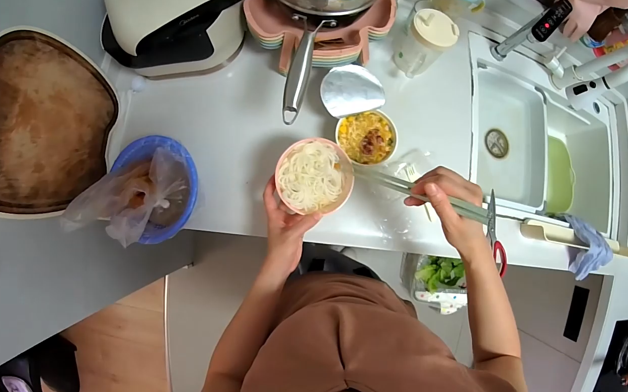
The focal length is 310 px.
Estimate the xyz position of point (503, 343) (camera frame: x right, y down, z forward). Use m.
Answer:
(0.268, 0.198, 0.338)

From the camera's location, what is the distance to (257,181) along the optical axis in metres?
0.549

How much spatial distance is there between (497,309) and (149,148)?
1.952 ft

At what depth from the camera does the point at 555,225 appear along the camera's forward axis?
0.583 m

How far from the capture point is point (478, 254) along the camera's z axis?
1.102 feet

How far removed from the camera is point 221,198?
538mm

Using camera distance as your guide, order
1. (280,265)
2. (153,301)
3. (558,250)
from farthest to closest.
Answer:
(153,301), (558,250), (280,265)

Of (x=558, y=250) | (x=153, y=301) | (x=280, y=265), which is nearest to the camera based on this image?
(x=280, y=265)

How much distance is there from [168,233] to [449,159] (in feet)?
6.044

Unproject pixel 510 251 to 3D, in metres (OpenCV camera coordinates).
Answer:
(0.427, 0.107, 0.568)

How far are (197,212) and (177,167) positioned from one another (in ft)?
0.283

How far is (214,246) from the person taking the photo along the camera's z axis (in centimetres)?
133.8

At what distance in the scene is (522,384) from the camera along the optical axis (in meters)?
0.282

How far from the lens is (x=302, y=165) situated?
44.3cm

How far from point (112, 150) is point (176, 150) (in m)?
0.178

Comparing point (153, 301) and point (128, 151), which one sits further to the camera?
point (153, 301)

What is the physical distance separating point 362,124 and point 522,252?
0.454 m

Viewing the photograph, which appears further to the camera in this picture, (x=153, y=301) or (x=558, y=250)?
(x=153, y=301)

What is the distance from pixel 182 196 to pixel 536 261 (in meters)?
0.768

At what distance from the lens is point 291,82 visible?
0.403 metres

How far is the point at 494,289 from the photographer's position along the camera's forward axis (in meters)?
0.342

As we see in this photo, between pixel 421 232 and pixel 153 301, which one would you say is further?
pixel 153 301

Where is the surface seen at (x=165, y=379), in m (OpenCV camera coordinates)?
(-0.741, 0.863, 1.189)
